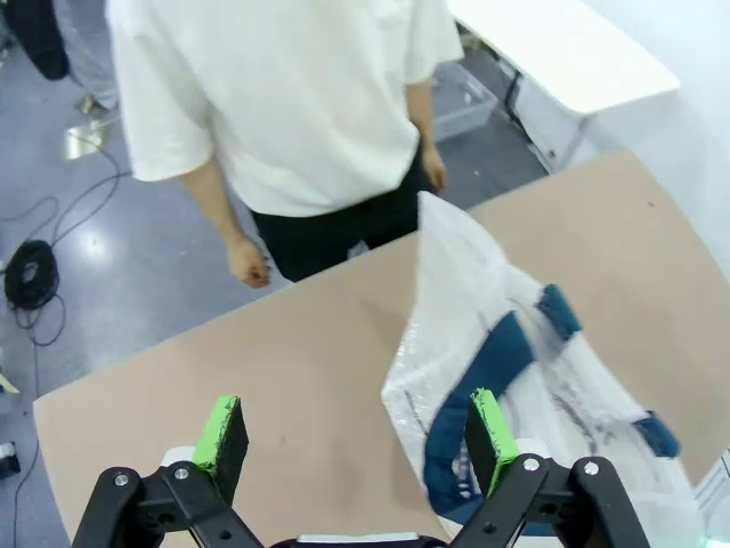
- Looking at this photo, is point 95,148 farther from the camera than point 397,458?
= yes
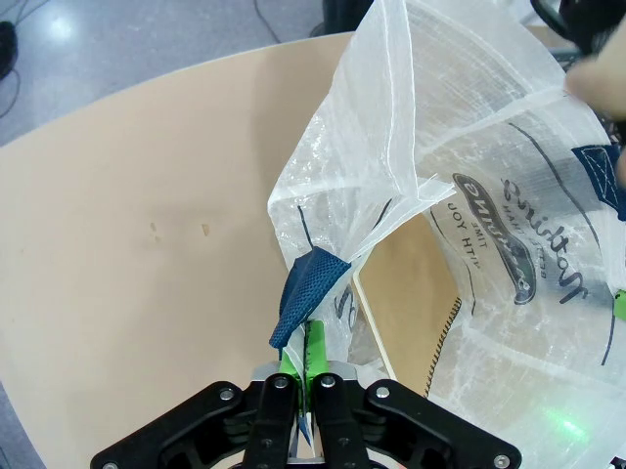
- Looking at this photo, is point 188,407 farther from the camera than point 251,64?
= no
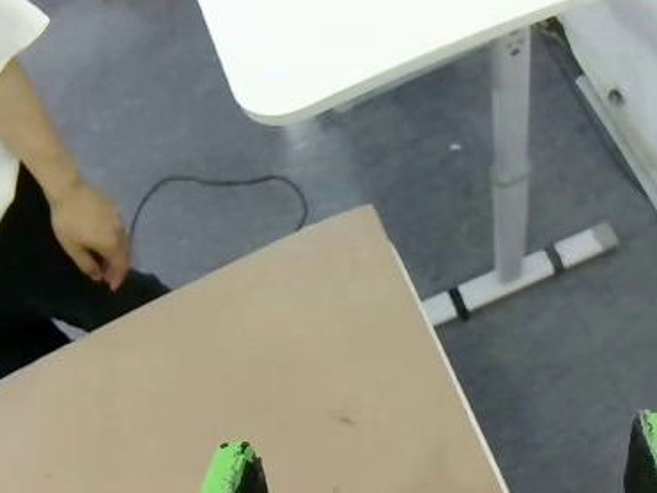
- Looking at this photo, is point 417,419 farther from the camera than point 156,77?
= no
